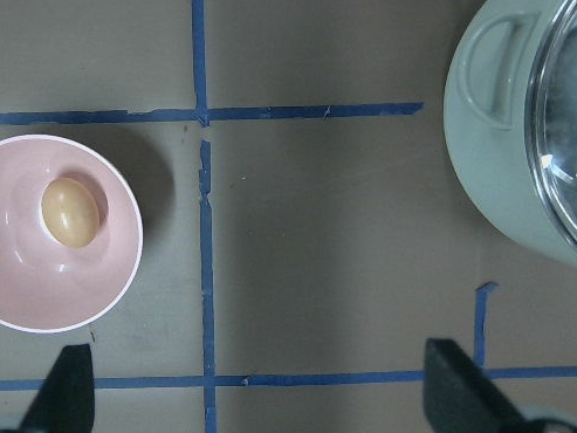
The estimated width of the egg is 4 centimetres.
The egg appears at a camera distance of 43 centimetres.
